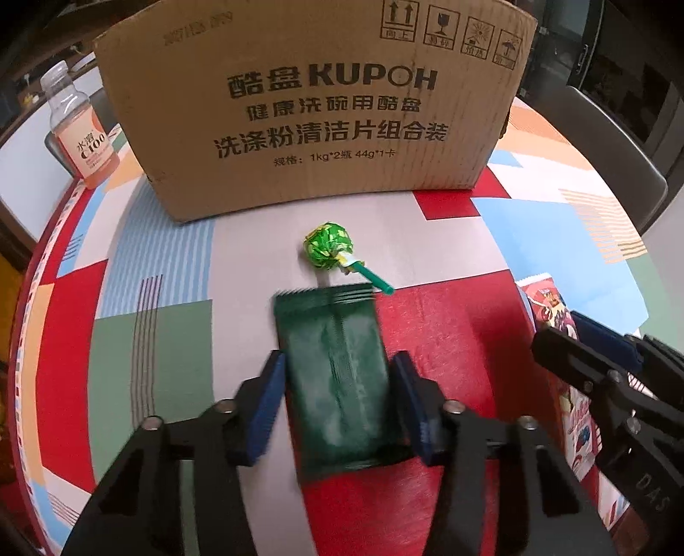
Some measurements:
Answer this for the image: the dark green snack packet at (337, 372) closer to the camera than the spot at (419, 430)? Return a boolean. False
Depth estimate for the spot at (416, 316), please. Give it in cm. 13.7
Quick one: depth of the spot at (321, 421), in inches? 4.1
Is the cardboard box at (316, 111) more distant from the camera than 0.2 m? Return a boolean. False
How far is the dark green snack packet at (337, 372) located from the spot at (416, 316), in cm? 5.3
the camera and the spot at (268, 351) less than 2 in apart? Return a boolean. False
